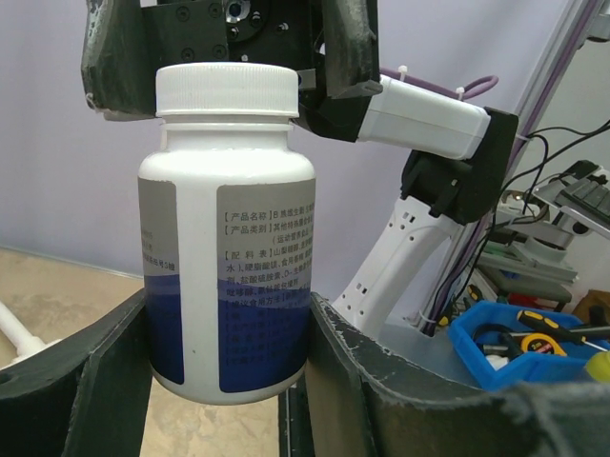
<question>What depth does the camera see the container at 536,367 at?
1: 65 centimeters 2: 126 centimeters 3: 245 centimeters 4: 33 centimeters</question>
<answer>1: 65 centimeters</answer>
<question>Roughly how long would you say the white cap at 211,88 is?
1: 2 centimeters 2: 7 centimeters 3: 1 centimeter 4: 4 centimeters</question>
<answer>4: 4 centimeters</answer>
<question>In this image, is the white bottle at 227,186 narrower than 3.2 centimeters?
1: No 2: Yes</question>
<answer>1: No</answer>
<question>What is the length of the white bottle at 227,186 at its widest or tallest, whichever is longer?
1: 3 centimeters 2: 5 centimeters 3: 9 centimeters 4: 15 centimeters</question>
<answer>3: 9 centimeters</answer>
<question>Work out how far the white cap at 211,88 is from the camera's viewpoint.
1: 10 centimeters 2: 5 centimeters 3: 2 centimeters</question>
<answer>1: 10 centimeters</answer>
